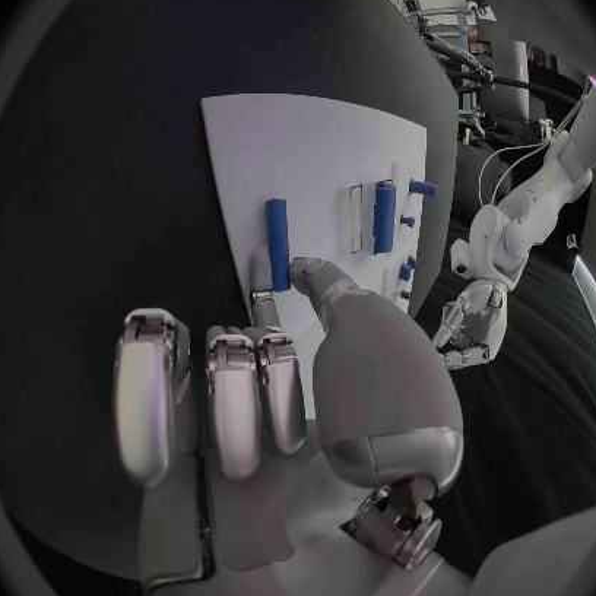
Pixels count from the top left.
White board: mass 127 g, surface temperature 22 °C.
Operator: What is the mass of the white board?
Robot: 127 g
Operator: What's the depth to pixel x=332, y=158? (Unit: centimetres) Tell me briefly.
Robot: Around 15.2 centimetres.
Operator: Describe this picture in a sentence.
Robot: A robot hand reaches over a white board holding several blue pieces, with another white robot arm and hand off to the right against a dark background.
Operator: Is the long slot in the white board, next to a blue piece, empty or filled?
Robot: The slot looks empty.
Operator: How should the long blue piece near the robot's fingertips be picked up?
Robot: Pinch it gently by its two long sides between thumb and finger, then lift it straight up.
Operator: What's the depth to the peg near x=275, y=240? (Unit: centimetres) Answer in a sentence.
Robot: I'd say 12.9 centimetres.
